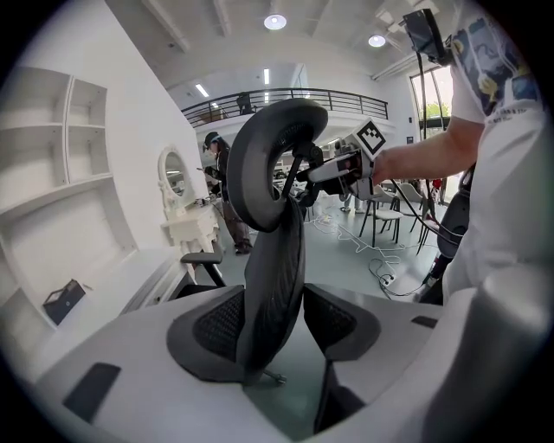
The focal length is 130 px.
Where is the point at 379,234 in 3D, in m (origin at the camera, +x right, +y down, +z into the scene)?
(1.617, 0.214, 1.711)

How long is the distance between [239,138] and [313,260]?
1.573 m

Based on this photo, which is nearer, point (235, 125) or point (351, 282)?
point (351, 282)

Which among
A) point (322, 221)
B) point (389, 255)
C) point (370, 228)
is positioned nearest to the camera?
point (389, 255)

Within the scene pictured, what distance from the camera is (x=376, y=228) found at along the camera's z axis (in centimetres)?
185.0

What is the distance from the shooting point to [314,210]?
3033 millimetres

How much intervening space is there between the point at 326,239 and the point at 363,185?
69.59 inches

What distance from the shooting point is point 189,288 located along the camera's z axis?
0.630 metres

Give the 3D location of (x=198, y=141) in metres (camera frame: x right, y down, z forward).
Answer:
(-2.422, -2.492, 3.395)

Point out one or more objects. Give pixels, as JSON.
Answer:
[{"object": "backrest", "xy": [272, 260]}]

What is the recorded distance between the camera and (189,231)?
3.732ft

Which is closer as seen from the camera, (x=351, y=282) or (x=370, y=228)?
(x=351, y=282)

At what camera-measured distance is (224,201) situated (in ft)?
4.751

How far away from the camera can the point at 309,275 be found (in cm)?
128.8

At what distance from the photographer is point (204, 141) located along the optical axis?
4.342ft

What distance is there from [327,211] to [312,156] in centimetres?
290.5

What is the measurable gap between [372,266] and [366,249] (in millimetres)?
326

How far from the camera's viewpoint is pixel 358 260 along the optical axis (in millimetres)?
1341
